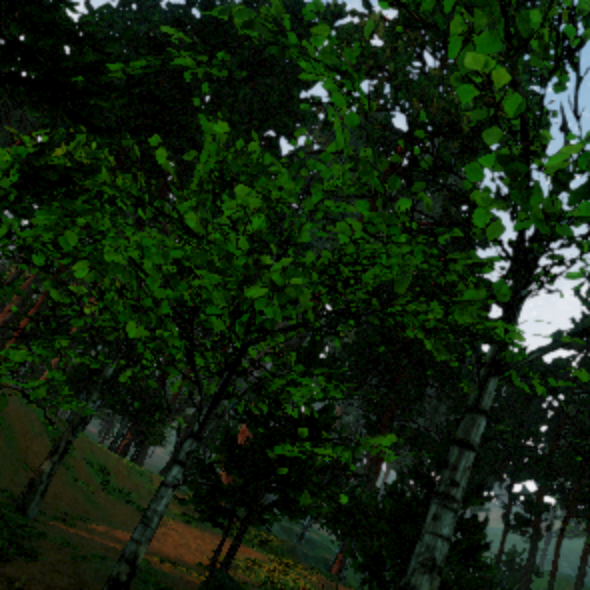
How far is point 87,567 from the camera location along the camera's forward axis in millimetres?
12294

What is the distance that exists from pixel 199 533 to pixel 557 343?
83.9 ft

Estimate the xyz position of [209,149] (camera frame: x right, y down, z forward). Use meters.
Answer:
(-0.90, -1.56, 7.18)

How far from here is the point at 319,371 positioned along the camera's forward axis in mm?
10060

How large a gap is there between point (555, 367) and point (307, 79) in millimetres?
57614

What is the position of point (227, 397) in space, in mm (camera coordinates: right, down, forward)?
(-856, 1358, 8381)

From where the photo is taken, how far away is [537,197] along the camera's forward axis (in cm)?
820

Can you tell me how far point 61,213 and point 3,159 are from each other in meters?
2.27

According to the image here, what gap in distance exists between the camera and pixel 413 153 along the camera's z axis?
880cm

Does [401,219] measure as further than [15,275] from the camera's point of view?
No

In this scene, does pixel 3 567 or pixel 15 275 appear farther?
pixel 15 275

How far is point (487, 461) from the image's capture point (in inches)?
2264

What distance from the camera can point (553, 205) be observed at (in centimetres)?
813

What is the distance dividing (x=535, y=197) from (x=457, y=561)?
790cm

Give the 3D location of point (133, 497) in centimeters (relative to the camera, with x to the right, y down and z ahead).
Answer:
(-774, 990, 3111)

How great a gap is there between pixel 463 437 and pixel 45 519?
16.0 meters

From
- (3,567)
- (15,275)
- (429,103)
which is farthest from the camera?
(15,275)

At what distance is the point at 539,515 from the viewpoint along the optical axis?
51.8 m

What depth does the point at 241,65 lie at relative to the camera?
151 ft

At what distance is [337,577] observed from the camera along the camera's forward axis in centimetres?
3624

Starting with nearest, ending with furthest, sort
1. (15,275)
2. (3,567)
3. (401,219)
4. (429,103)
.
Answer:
(401,219), (3,567), (429,103), (15,275)

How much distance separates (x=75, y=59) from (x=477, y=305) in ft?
32.8
